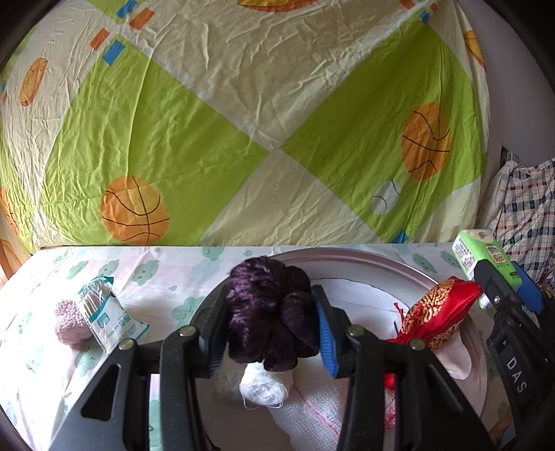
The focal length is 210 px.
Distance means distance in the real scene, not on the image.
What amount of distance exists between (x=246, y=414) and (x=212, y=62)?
1.305ft

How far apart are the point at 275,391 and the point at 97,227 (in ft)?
1.402

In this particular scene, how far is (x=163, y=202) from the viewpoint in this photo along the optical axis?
316 mm

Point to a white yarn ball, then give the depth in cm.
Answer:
(262, 386), 11.2 cm

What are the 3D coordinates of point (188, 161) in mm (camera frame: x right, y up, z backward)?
(-122, 113, -283)

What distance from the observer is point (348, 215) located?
370mm

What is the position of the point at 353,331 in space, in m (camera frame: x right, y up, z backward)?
(0.034, -0.039, -0.077)

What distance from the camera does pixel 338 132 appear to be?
294 millimetres

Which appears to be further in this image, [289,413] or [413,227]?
[413,227]

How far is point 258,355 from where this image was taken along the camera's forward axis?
8.4 centimetres

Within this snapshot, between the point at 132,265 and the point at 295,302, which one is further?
the point at 132,265

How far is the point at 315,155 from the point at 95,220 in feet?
1.392

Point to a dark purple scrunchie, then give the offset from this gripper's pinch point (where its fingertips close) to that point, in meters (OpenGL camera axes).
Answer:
(270, 312), offset (0.000, 0.000, 0.036)

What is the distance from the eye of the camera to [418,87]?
9.58 inches

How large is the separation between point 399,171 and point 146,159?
1.403ft

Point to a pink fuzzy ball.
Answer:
[70, 319]

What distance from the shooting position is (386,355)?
2.60 inches

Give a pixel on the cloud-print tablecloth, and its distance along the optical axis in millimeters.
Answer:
[156, 278], 300 millimeters

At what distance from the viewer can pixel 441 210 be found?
1.186ft

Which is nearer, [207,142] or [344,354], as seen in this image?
[344,354]

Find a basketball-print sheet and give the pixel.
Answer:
(242, 122)

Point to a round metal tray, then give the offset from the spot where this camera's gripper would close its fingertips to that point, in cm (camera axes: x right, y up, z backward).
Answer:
(363, 266), offset (11.8, -0.3, -12.0)

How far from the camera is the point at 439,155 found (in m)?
0.301
